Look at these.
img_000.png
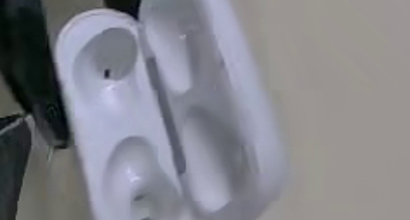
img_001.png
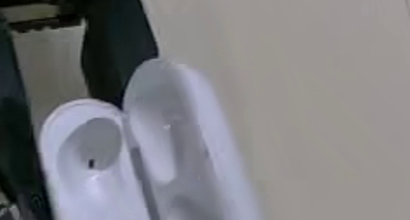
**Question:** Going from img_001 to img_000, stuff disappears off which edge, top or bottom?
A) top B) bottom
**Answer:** A

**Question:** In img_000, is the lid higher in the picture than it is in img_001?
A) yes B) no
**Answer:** A

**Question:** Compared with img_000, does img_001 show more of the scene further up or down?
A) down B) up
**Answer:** B

